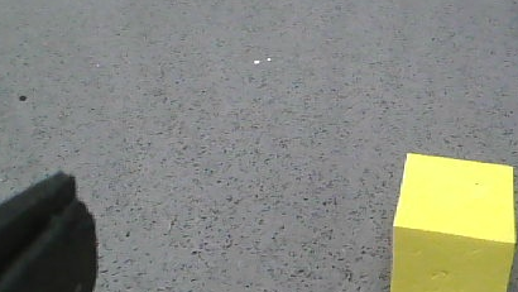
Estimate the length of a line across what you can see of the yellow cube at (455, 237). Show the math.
Physical size ≈ 5.9 cm
Endpoints: (393, 229), (514, 246)
Size in pixels = √((514 − 393)² + (246 − 229)²) = 122 px
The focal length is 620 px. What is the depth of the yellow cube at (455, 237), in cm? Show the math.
Depth = focal length × physical size / size in pixels = 620 × 5.9 / 122 = 30.0 cm
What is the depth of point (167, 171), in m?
0.450
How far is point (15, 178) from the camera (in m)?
0.448
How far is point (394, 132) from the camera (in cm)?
48.1
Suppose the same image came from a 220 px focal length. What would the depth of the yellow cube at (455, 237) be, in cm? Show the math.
Depth = focal length × physical size / size in pixels = 220 × 5.9 / 122 = 10.6 cm
